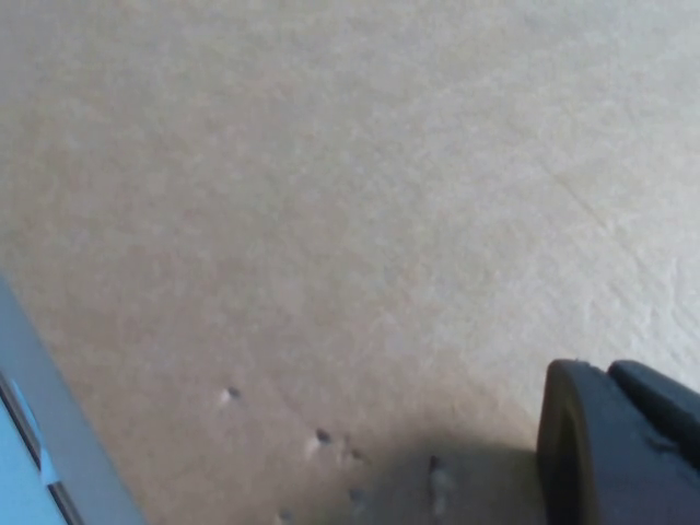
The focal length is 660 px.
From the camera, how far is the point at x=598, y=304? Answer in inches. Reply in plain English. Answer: The point at x=598, y=304 is at a depth of 6.0in.
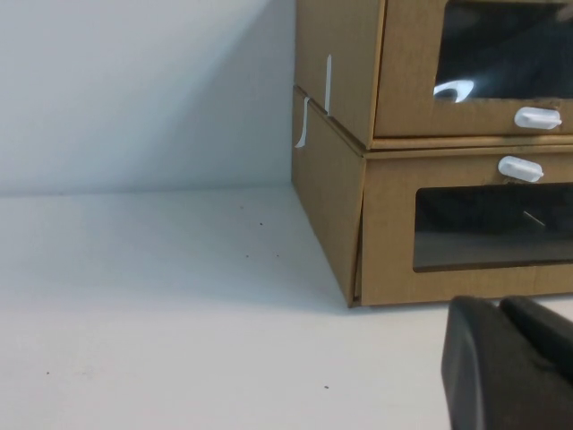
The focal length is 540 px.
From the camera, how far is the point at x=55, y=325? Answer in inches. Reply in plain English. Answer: The point at x=55, y=325 is at a depth of 17.9in.
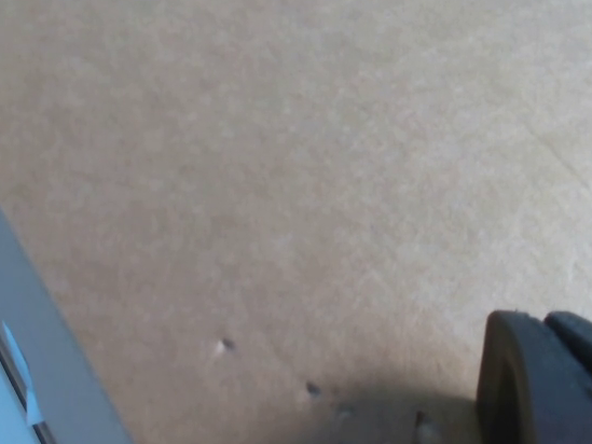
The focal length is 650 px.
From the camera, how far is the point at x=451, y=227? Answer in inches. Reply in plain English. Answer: The point at x=451, y=227 is at a depth of 5.8in.
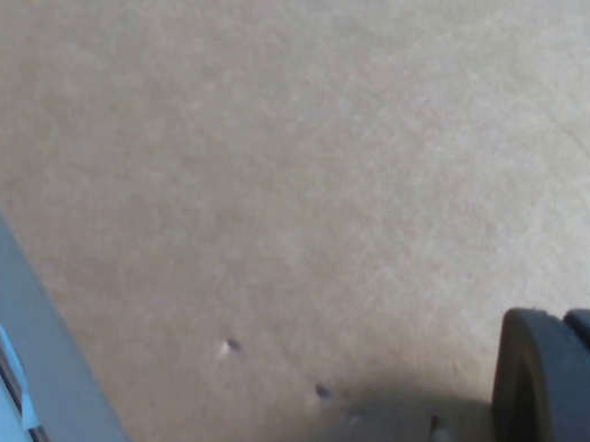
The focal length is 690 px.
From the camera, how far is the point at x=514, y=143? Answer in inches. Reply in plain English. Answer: The point at x=514, y=143 is at a depth of 6.3in.
